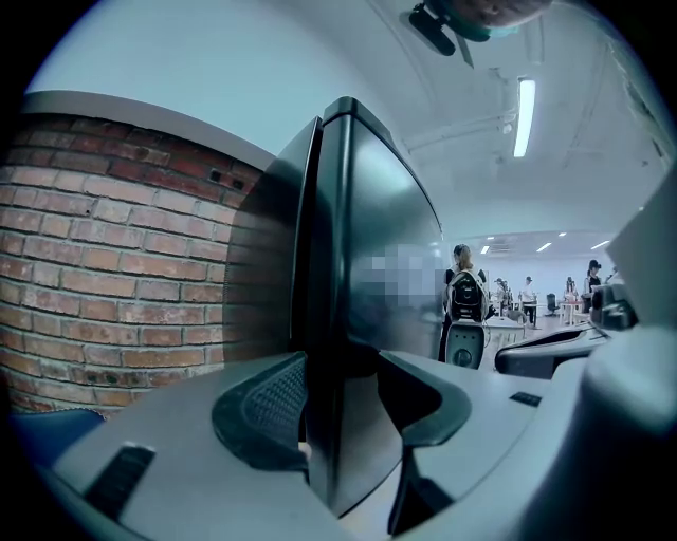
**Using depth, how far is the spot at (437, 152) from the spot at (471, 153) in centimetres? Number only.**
53

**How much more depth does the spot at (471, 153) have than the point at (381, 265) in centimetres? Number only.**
152

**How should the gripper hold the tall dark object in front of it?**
Gently by its edge, avoiding scratches on the glossy sides

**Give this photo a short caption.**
Gripper at a tall dark panel indoors

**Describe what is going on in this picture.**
A gripper with two dark pads is closed around or against a tall, dark, flat-sided object in a large white room. A wall with exposed masonry stands on the left, and on the right several people are standing or working near tables. One person closer to the camera wears a black backpack.

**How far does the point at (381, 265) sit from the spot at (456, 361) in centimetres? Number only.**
153

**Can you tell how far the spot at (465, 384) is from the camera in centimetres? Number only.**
4

